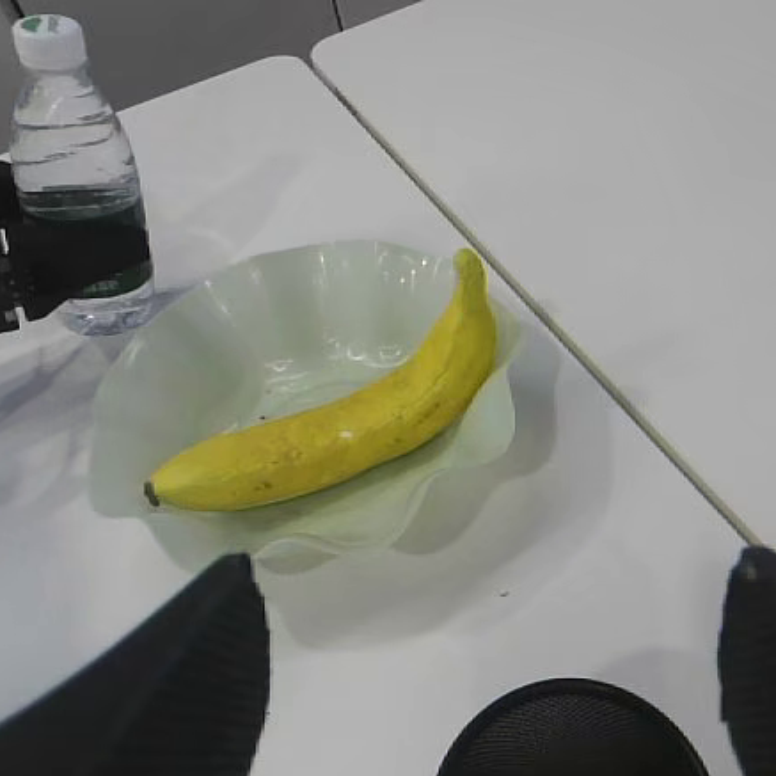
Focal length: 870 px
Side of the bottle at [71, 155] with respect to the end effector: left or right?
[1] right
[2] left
[2]
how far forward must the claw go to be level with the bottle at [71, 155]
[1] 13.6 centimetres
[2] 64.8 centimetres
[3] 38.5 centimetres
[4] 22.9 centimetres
[3]
